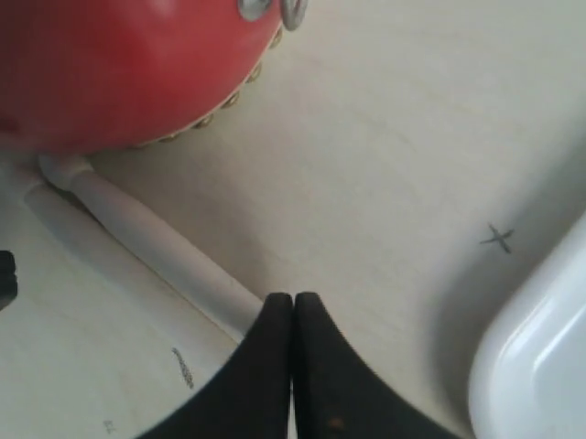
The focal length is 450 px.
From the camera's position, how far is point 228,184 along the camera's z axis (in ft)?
0.50

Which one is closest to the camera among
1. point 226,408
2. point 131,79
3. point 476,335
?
point 226,408

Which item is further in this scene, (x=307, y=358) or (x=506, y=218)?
(x=506, y=218)

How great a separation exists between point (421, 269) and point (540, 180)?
43 millimetres

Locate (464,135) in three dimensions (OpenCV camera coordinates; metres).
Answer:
(0.053, -0.020, 0.139)

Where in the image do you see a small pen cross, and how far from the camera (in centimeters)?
(498, 238), 13.3 centimeters

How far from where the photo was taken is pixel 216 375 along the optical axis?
0.08 metres

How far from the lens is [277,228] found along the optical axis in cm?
14.7

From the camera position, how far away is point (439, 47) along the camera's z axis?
144mm

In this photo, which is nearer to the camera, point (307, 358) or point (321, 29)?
point (307, 358)

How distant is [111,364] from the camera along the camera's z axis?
154 millimetres

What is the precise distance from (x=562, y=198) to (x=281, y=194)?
0.272 ft

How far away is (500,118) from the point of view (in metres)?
0.14

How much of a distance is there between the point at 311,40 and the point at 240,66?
4.7cm

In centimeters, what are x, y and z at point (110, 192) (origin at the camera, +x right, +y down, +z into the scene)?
(-6.3, -0.3, 15.8)

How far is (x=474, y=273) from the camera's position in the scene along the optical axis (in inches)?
5.25

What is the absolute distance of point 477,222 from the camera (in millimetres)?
135

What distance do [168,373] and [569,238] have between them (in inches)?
5.01
